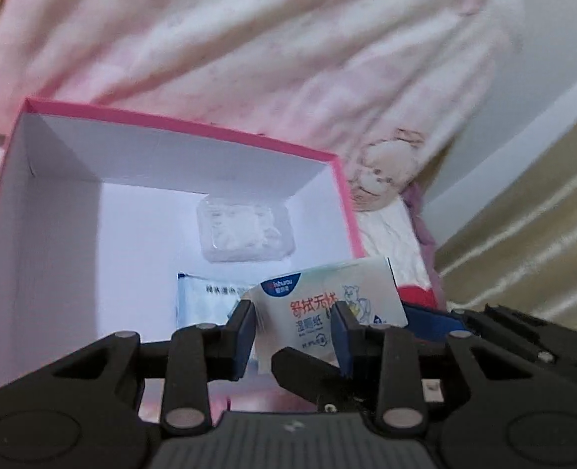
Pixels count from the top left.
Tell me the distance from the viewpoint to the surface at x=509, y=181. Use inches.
approx. 33 in

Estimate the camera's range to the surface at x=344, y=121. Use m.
approx. 0.36 m

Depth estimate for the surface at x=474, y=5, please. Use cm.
approx. 30 cm

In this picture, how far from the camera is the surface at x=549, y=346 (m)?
approx. 0.15 m

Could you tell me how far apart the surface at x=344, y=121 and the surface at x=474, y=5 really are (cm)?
approx. 20 cm

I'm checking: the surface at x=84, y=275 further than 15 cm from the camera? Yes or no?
yes

